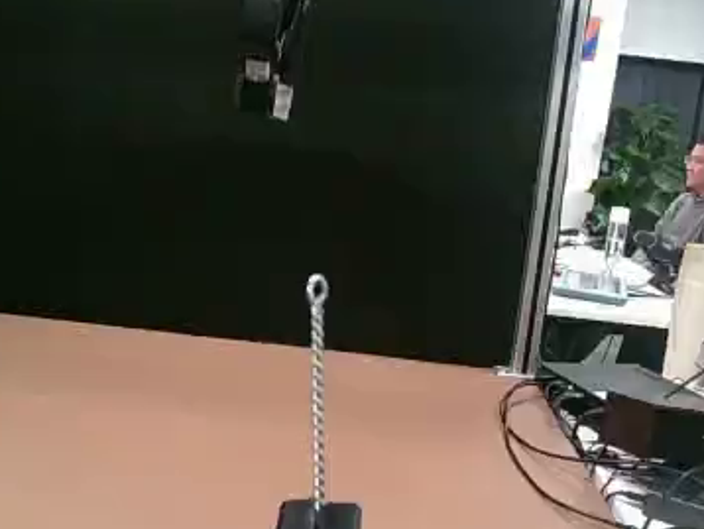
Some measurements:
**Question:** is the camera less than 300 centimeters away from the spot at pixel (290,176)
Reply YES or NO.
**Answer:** YES

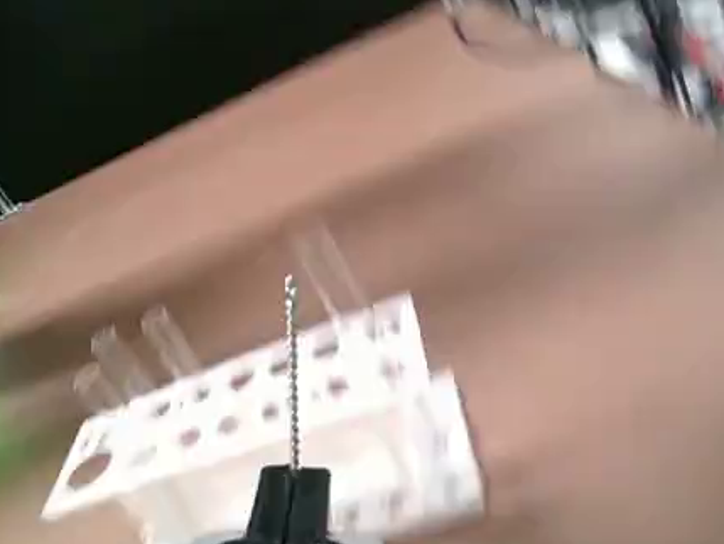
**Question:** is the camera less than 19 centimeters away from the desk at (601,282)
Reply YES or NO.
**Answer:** NO

